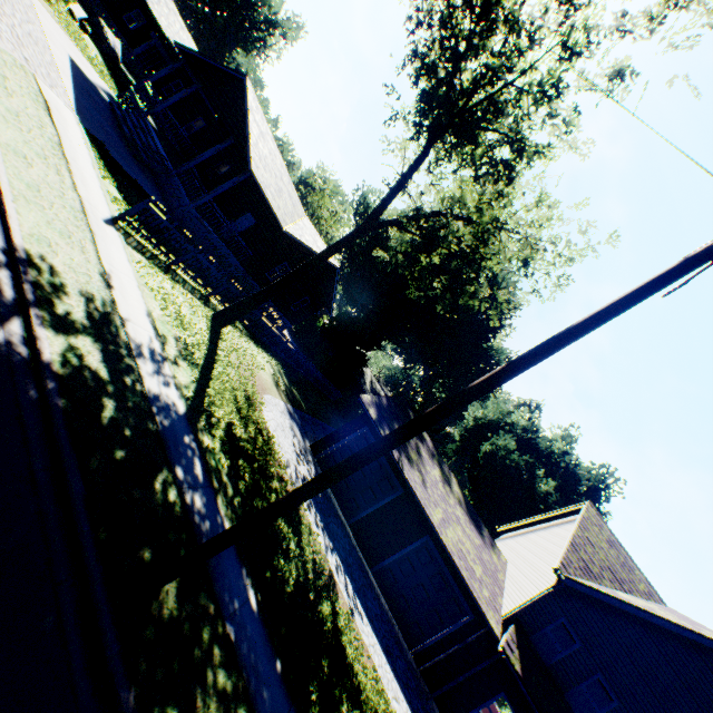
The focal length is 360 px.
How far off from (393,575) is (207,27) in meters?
103

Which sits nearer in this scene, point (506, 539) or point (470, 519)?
point (470, 519)

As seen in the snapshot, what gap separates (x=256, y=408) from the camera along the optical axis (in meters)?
13.4

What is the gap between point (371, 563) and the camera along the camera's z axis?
1577 centimetres

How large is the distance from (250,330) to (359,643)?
14.5 metres

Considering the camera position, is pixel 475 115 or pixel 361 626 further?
pixel 475 115

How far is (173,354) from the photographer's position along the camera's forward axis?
9359mm

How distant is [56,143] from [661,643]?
25916 millimetres

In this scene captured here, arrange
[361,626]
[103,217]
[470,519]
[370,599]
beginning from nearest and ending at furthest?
1. [103,217]
2. [361,626]
3. [370,599]
4. [470,519]

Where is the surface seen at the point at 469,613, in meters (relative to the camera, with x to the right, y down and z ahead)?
(4.66, 10.58, 14.69)

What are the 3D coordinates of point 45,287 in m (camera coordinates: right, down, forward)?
(-5.26, -1.16, 6.02)

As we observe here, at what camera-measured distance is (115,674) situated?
3779 mm

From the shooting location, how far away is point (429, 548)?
616 inches

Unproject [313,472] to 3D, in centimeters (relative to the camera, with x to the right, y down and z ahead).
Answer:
(-191, 517, 1584)

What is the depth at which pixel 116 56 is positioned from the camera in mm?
24203

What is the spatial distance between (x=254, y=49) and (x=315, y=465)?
94633mm

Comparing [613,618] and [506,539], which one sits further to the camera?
[506,539]

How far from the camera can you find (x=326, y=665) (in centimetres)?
798

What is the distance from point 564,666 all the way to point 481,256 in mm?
16481

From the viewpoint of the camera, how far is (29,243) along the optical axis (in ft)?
20.6

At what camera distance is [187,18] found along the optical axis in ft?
227

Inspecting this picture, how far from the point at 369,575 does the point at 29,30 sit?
24.3 meters

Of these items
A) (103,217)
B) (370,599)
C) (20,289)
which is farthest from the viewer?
(370,599)
